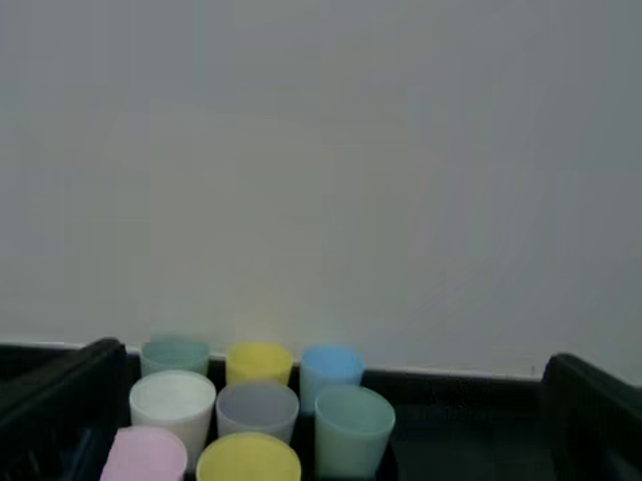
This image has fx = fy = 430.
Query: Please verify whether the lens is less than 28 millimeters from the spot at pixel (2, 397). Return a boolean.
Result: False
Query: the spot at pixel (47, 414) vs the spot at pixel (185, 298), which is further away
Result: The spot at pixel (185, 298)
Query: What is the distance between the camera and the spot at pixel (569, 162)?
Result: 530 millimeters
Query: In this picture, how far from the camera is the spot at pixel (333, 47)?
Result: 473 millimeters
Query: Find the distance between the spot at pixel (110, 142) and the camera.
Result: 469 millimeters
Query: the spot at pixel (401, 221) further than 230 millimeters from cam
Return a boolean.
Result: True
